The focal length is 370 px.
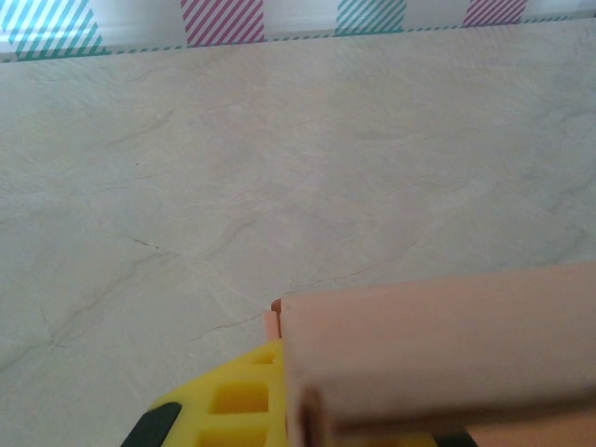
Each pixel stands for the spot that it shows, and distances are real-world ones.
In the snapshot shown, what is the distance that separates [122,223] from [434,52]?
364 millimetres

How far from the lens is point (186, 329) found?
0.186 meters

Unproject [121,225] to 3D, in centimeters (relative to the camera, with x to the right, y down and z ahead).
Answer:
(-10.7, 0.1, 22.7)

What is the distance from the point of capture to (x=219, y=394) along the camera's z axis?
0.227 ft

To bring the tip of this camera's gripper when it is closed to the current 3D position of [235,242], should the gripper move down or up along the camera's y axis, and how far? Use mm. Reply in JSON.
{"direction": "up", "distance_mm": 24}

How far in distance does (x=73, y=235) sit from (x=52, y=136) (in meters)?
0.111

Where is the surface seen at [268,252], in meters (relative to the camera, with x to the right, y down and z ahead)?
(-0.014, 0.017, 0.218)

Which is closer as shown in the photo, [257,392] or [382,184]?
[257,392]

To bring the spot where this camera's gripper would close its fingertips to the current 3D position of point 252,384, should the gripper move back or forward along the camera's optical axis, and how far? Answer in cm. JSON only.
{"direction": "back", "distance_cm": 2.3}

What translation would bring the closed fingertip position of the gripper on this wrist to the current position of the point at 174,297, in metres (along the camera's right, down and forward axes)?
(-0.064, 0.004, 0.104)

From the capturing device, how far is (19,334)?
0.181 m

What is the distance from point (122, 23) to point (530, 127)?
408 mm

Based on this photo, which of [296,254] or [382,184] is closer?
[296,254]

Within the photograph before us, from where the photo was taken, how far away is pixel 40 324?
18.4 cm

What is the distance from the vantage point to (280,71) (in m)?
0.359

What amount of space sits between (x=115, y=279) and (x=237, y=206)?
0.280 ft

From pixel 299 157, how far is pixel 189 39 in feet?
0.773

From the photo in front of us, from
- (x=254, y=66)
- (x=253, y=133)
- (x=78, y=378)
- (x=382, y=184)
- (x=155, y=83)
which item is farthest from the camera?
(x=254, y=66)

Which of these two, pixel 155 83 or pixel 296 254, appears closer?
pixel 296 254

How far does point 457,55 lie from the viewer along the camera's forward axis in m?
0.397

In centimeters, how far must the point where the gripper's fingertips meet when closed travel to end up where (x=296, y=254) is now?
12.6

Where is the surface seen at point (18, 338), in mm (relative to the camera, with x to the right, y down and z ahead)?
(-136, 56, 179)

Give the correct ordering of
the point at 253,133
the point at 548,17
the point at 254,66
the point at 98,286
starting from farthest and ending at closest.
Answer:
the point at 548,17, the point at 254,66, the point at 253,133, the point at 98,286

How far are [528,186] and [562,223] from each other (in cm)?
3.6

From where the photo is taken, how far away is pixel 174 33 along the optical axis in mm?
396

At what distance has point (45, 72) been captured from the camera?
1.133 feet

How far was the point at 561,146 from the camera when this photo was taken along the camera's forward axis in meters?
0.296
